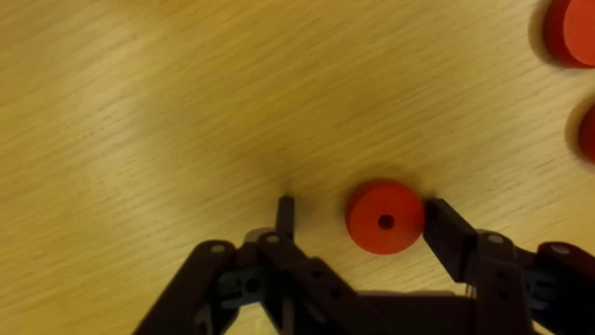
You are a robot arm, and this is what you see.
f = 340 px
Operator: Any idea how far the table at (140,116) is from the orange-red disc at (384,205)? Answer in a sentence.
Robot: The direct distance between the table at (140,116) and the orange-red disc at (384,205) works out to 0.12 meters.
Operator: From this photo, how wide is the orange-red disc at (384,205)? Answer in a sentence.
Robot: The real width of the orange-red disc at (384,205) is roughly 0.04 meters.
